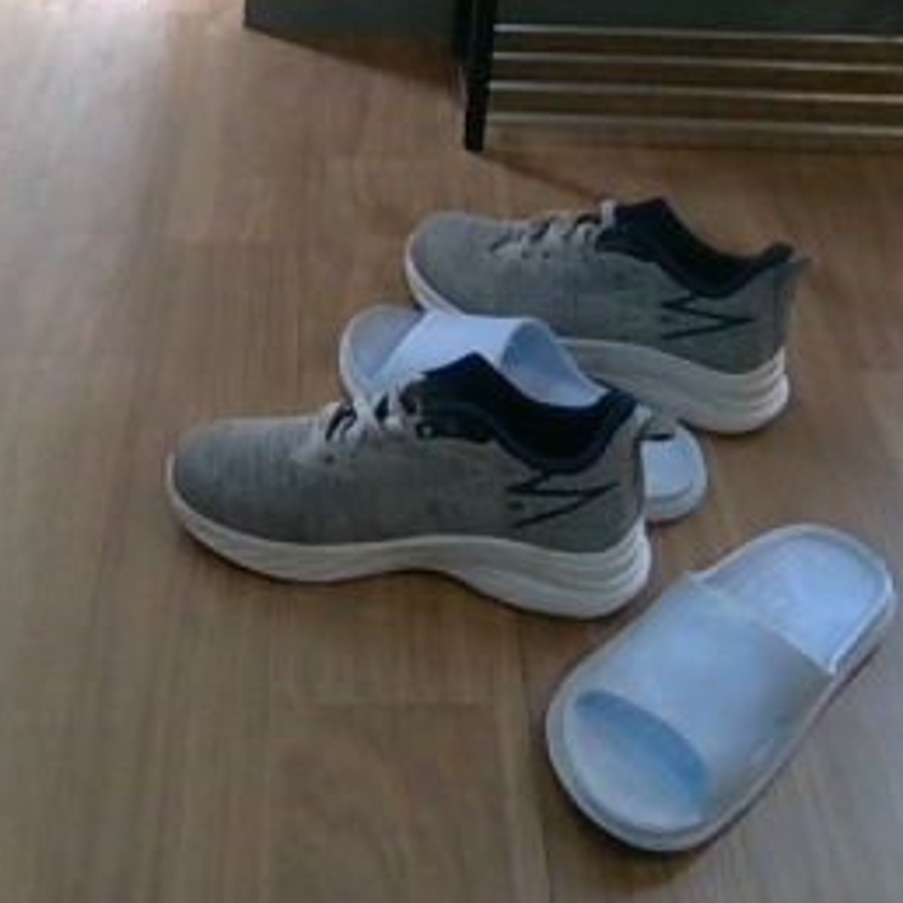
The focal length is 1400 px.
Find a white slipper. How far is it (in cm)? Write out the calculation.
Position in the image: (670, 726)
Edges: (653, 607), (794, 748)
Size in pixels = √((794 - 653)² + (748 - 607)²) = 199 px
True size ≈ 8.8 cm
Distance = focal length · true size / size in pixels = 1400 · 8.8 / 199 = 61.9 cm
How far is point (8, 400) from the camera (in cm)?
86.8
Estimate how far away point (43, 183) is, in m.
1.096
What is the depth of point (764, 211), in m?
1.050
